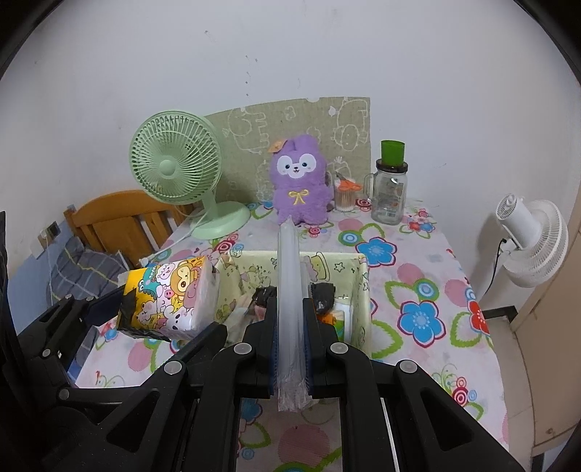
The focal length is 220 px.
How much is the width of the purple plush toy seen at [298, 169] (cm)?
The width across the purple plush toy seen at [298, 169] works out to 12.1 cm.
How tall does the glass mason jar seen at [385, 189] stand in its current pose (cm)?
In this pose, the height of the glass mason jar seen at [385, 189] is 17.9 cm.
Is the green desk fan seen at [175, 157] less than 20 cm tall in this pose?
No.
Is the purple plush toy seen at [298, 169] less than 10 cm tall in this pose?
No.
